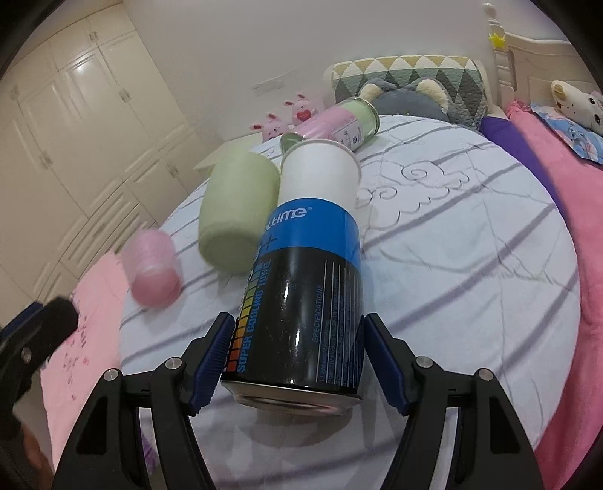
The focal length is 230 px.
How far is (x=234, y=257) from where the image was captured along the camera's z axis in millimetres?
182

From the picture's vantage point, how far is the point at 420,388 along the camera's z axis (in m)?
0.06

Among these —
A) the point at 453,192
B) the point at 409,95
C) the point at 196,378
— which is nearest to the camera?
the point at 196,378

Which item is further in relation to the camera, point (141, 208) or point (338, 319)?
point (141, 208)

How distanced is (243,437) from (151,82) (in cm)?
223.7

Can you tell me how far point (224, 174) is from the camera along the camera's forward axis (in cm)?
19.7

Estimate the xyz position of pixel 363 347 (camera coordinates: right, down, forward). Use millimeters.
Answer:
(31, 42, 101)

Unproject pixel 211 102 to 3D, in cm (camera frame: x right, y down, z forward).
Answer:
(-63.8, -116.2, 137.0)

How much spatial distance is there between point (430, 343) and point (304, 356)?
0.08m

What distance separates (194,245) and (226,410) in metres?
0.20

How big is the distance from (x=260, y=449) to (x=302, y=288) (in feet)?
0.32

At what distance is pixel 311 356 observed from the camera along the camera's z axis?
0.261ft

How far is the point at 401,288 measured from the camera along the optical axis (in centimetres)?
13.6

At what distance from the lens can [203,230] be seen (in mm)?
171

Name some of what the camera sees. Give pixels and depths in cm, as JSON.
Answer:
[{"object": "pink-and-green jar", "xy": [339, 123], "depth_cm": 23.4}]

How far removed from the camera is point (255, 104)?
1.26 metres

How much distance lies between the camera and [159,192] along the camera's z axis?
5.258ft

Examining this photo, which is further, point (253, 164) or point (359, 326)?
point (253, 164)
